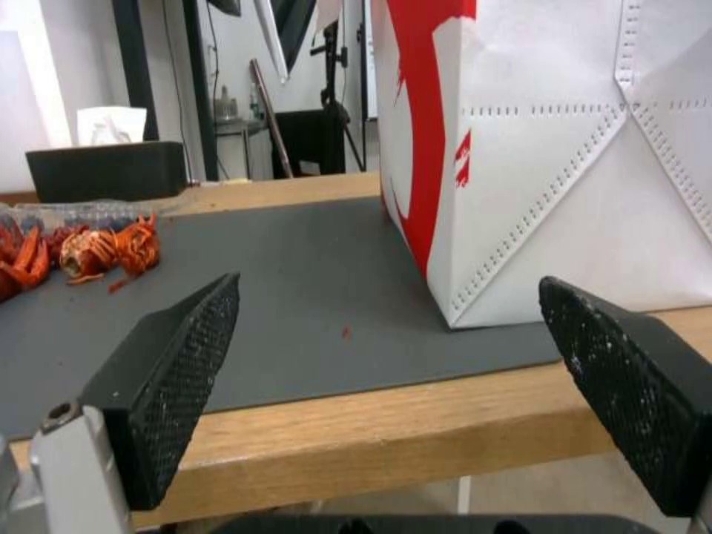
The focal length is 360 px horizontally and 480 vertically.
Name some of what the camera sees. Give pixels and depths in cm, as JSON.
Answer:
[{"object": "takeout bag", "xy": [555, 149], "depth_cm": 18.8}]

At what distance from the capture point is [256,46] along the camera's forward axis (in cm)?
255.7

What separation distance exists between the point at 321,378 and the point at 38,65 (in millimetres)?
809

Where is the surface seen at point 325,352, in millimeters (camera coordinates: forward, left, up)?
(208, 19, -37)

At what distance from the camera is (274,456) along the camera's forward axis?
0.148 metres

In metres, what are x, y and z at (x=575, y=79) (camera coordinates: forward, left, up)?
(0.179, -0.110, 0.071)

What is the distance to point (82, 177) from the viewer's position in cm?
64.0

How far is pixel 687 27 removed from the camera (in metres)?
0.175

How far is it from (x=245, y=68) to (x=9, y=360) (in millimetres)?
2623

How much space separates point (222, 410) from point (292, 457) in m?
0.044

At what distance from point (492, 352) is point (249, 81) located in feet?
8.953

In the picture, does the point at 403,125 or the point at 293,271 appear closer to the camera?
the point at 403,125

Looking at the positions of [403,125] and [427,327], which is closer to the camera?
[427,327]

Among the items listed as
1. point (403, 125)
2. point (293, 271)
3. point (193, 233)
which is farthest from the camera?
point (193, 233)

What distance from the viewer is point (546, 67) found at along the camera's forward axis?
178 mm

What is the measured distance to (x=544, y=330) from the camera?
21.1 centimetres

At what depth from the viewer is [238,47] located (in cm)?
249.6

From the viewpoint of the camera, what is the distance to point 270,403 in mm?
173
